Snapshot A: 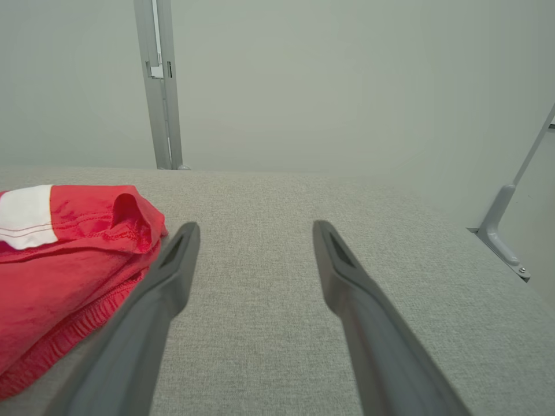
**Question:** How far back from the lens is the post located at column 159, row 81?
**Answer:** 65.2cm

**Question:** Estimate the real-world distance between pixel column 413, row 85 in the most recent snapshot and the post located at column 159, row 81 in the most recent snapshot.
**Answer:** 61.4cm

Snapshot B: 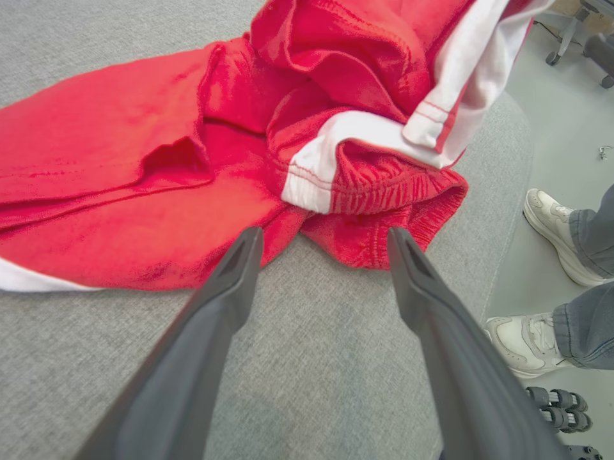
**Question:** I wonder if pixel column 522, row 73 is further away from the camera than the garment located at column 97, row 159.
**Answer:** yes

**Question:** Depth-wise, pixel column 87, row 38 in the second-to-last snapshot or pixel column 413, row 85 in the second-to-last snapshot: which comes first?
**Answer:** pixel column 87, row 38 in the second-to-last snapshot

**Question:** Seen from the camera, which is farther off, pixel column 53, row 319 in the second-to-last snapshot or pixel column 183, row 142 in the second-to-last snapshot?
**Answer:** pixel column 183, row 142 in the second-to-last snapshot

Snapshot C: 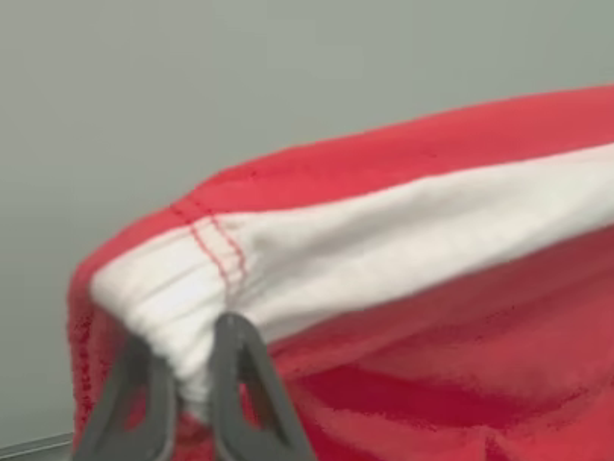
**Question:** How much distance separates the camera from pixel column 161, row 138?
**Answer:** 64.3cm

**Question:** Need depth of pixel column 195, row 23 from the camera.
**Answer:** 59.6cm

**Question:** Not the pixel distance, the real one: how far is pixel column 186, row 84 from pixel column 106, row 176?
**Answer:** 10.3cm

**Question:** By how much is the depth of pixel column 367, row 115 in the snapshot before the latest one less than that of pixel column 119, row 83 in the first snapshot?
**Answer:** 51.2cm

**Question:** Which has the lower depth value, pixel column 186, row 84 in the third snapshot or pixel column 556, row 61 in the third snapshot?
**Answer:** pixel column 186, row 84 in the third snapshot

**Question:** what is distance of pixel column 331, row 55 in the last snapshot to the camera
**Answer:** 71.2cm

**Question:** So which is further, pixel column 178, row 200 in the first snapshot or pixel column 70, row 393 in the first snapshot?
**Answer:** pixel column 178, row 200 in the first snapshot

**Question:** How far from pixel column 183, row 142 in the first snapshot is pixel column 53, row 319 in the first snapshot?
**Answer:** 65.0cm

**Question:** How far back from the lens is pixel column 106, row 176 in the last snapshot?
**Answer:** 62.8cm

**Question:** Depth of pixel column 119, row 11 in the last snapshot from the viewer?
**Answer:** 54.4cm

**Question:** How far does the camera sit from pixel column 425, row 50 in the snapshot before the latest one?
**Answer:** 12.5cm

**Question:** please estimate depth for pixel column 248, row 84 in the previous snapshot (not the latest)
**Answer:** 16.3cm

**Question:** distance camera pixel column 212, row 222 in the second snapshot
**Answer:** 13.1cm

